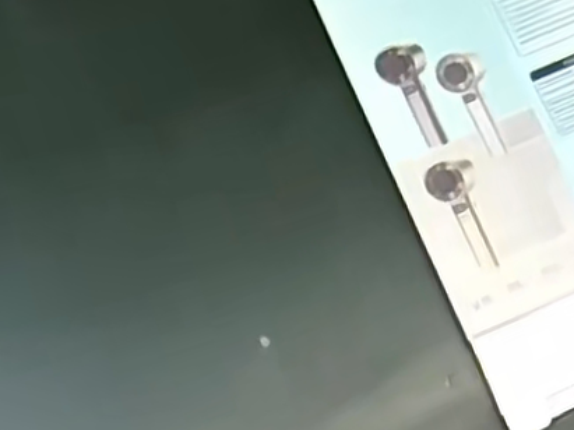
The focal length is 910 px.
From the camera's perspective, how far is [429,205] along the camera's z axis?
1.082ft

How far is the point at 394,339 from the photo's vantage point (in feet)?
1.09

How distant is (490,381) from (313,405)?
65 mm

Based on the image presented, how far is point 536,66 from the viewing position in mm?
335

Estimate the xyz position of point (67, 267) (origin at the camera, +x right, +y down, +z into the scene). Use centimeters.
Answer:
(-7.7, 1.9, 36.6)

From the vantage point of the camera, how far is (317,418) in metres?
0.33

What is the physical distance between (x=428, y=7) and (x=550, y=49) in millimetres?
51

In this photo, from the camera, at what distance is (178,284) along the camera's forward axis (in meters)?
0.35

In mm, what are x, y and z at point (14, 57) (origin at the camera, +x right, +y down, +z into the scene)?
(-102, -62, 388)

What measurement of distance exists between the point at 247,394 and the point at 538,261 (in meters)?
0.11

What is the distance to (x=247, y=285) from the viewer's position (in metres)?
0.35

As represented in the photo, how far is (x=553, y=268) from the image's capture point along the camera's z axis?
31.6 centimetres

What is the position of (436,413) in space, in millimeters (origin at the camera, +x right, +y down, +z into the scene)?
(53, 70, 322)

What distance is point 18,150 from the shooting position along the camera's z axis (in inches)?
15.05

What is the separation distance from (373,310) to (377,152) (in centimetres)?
5.8

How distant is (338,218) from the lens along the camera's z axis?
345mm

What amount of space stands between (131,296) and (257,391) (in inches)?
2.31

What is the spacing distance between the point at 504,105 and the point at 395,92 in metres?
0.04
